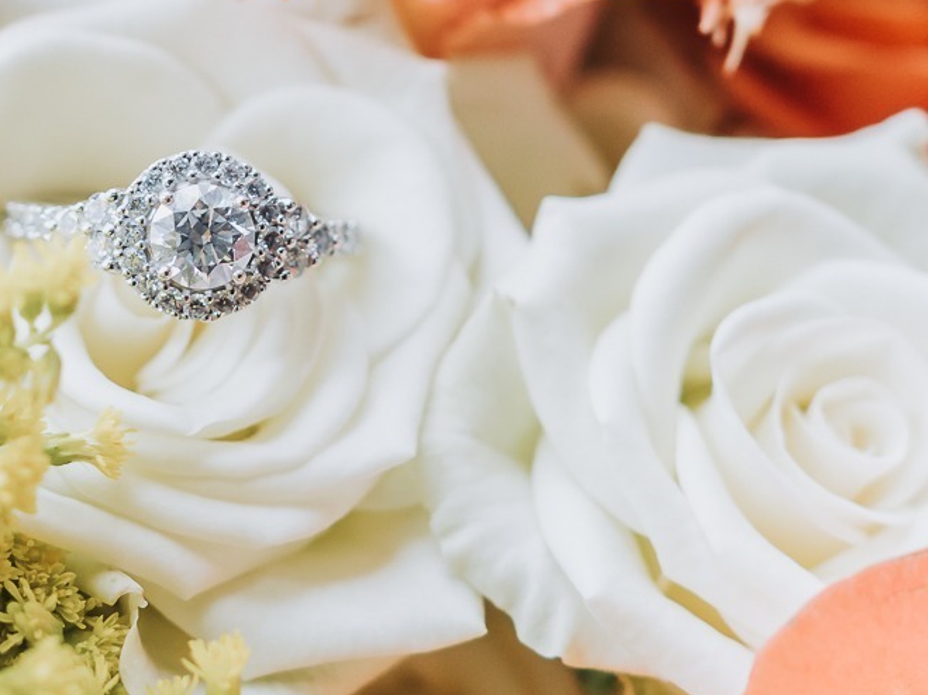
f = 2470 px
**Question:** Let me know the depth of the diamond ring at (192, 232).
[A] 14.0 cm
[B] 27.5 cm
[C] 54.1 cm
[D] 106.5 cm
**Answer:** [A] 14.0 cm

